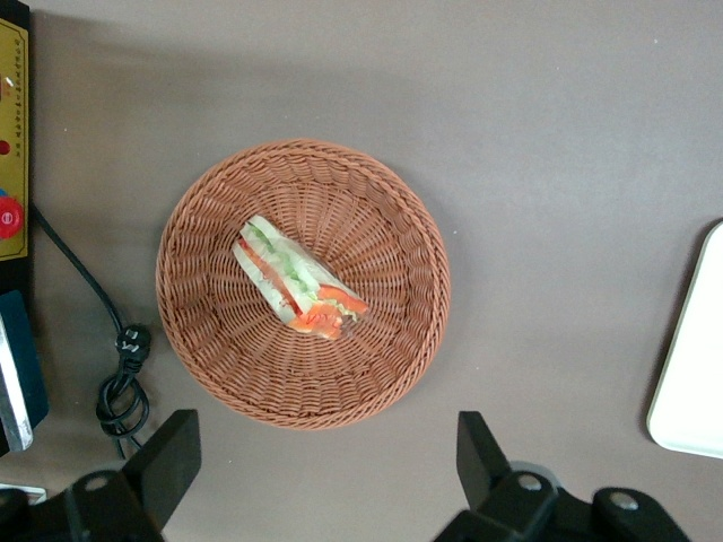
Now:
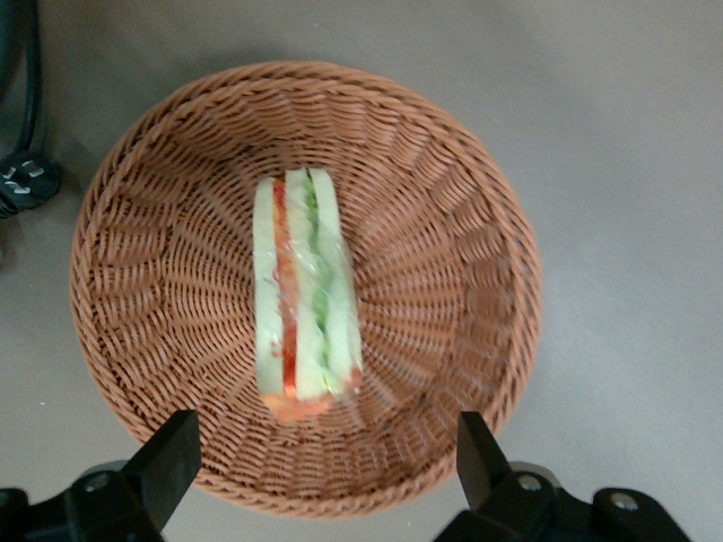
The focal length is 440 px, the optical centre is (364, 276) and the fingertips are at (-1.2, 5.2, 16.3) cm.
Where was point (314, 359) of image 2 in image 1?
[299, 293]
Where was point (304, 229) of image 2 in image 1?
[263, 248]
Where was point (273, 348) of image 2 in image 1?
[281, 303]
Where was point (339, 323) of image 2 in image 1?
[302, 270]
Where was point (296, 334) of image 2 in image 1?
[287, 290]
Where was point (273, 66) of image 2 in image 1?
[209, 172]
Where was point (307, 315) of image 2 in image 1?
[286, 279]
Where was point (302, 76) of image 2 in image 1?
[226, 167]
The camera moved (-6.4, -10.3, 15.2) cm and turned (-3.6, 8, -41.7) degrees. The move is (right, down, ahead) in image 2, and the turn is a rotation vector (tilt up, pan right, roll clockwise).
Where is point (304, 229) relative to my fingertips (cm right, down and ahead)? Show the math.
Match in image 1: (263, 248)
Lens distortion: small
Corrected for the turn = (263, 248) rotated by (3.6, -8, 41.7) degrees = (257, 136)
Disparity in y = 136 − 229 = -93 px
Pixels from centre = 136 − 276 = -140 px
Depth = (focal length × move down − pixels from centre × move ahead) ÷ disparity = (440 × (-10.3) − (-140) × 15.2) ÷ (-93) = (-4532 − (-2128)) ÷ (-93) = -2404 ÷ (-93) = 25.8 cm
Right of the camera = (x − centre x) × depth ÷ focal length = (304 − 364) × 25.8 ÷ 440 = -3.5 cm
Down from the camera = (y − centre y) × depth ÷ focal length = (229 − 276) × 25.8 ÷ 440 = -2.8 cm
Offset = (right, down, depth) − fingertips = (-3.5, -2.8, 25.8) − (-1.2, 5.2, 16.3) = (-2.3, -8.0, 9.5) cm
If I closed now, would that point be between the fingertips? no
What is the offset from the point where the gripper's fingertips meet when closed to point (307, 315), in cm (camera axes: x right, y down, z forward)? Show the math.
Match in image 1: (286, 279)
Lens distortion: small
Corrected for the turn = (286, 279) rotated by (3.6, -8, 41.7) degrees = (254, 177)
Disparity in y = 177 − 315 = -138 px
Pixels from centre = 177 − 276 = -99 px
Depth = (focal length × move down − pixels from centre × move ahead) ÷ disparity = (440 × (-10.3) − (-99) × 15.2) ÷ (-138) = (-4532 − (-1504.8)) ÷ (-138) = -3027.2 ÷ (-138) = 21.9 cm
Right of the camera = (x − centre x) × depth ÷ focal length = (307 − 364) × 21.9 ÷ 440 = -2.8 cm
Down from the camera = (y − centre y) × depth ÷ focal length = (315 − 276) × 21.9 ÷ 440 = 1.9 cm
Offset = (right, down, depth) − fingertips = (-2.8, 1.9, 21.9) − (-1.2, 5.2, 16.3) = (-1.6, -3.3, 5.6) cm
If I closed now, would that point be between the fingertips? no
